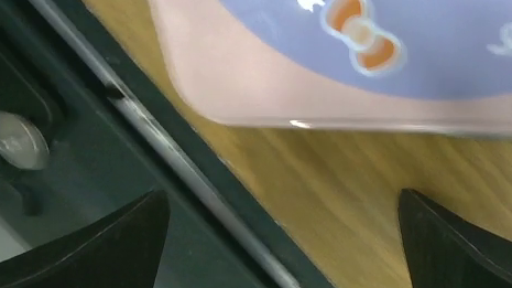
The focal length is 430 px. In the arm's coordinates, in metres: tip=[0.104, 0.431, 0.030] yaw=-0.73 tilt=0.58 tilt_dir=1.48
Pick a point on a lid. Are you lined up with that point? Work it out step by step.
Lid: at (454, 3)
Spot straight below the gripper: (301, 176)
Offset right in the picture ~ 0.049 m
Offset up in the picture ~ 0.065 m
Picture right, in the arm's axes = (cos(yaw), sin(yaw)) = (cos(-0.73), sin(-0.73)) = (0.745, -0.667)
Picture up, in the arm's axes = (-sin(yaw), cos(yaw)) = (0.667, 0.745)
Move = offset right * picture right + offset up * picture up = 0.049 * (0.745, -0.667) + 0.065 * (0.667, 0.745) = (0.080, 0.016) m
Goal = tip + move = (0.104, 0.431) + (0.080, 0.016) = (0.184, 0.447) m
Length of the move = sqrt(0.080**2 + 0.016**2) = 0.082 m
Lined up (within 0.02 m)? 0.082 >= 0.02, so no
